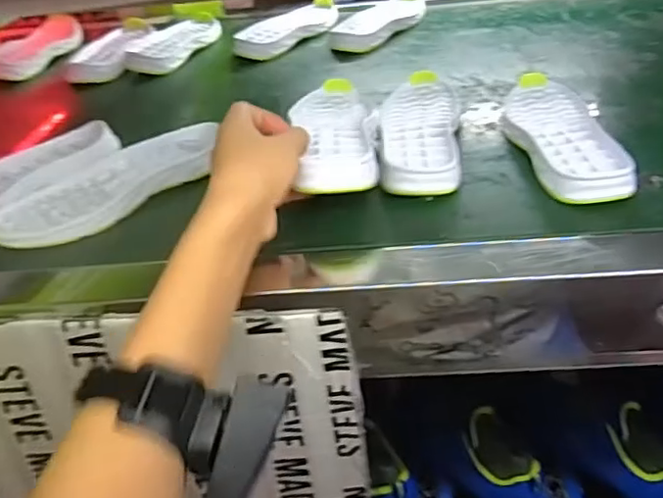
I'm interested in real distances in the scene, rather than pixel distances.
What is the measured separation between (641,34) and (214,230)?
0.640m

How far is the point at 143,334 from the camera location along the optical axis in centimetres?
33.6

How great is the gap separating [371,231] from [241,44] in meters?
0.476

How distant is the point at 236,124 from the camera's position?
1.461ft

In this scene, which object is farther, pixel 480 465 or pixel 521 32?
pixel 521 32

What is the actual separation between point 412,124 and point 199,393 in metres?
0.347

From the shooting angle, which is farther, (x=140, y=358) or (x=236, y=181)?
(x=236, y=181)

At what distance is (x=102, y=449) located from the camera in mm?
309

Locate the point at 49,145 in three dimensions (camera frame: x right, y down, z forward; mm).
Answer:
(-282, -106, 634)

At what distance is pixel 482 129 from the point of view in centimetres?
57.6

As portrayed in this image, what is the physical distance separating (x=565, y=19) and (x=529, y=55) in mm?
139

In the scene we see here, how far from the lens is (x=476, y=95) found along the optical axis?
2.086ft

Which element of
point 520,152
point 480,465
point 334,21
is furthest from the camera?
point 334,21

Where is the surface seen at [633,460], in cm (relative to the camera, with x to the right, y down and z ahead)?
(31.3, 21.8, 61.5)

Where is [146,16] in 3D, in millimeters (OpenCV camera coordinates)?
(-317, -404, 1050)

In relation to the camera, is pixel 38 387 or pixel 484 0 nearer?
pixel 38 387

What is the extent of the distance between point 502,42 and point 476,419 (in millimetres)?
464

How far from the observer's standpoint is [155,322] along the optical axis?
33.8cm

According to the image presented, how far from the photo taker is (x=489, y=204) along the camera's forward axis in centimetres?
47.6

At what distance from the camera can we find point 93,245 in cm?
57.8

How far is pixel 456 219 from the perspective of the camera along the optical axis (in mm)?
468

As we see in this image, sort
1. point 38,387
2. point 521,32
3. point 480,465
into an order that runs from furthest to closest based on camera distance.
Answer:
point 521,32 > point 480,465 > point 38,387

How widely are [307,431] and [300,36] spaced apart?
0.583 metres
